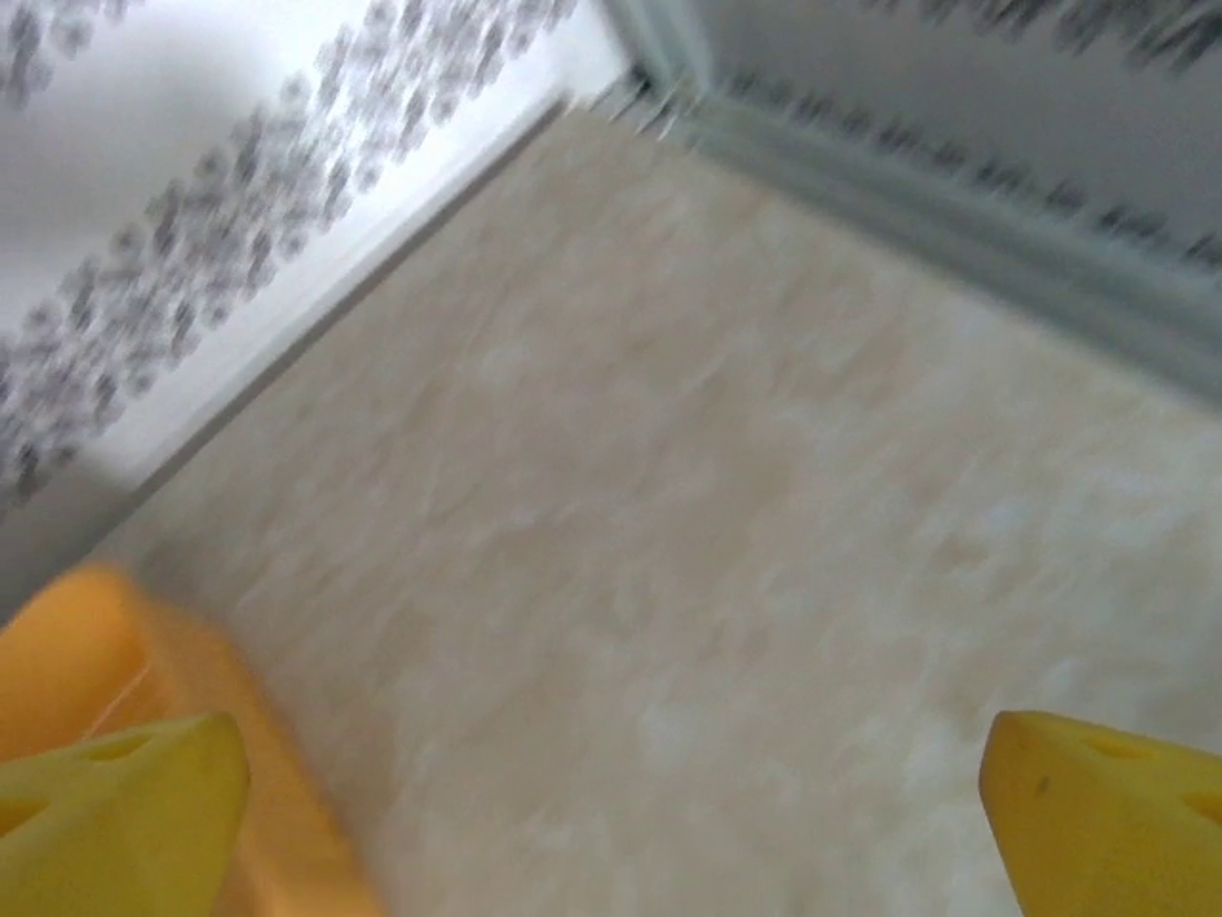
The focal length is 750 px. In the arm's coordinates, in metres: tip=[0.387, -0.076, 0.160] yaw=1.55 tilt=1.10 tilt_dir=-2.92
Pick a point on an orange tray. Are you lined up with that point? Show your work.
Orange tray: at (100, 660)
Where the gripper would land if it went straight down: (851, 866)
Error right in the image ≈ -0.289 m
Error up in the image ≈ 0.089 m
Image right, in the arm's axes = (cos(yaw), sin(yaw)) = (cos(1.55), sin(1.55)) = (0.021, 1.000)
Image up, in the arm's axes = (-sin(yaw), cos(yaw)) = (-1.000, 0.021)
Move = error right * image right + error up * image up = -0.289 * (0.021, 1.000) + 0.089 * (-1.000, 0.021) = (-0.095, -0.287) m
Goal = tip + move = (0.387, -0.076) + (-0.095, -0.287) = (0.292, -0.363) m
Length of the move = sqrt((-0.095)^2 + (-0.287)^2) = 0.302 m
Lined up (within 0.02 m)? 0.302 >= 0.02, so no
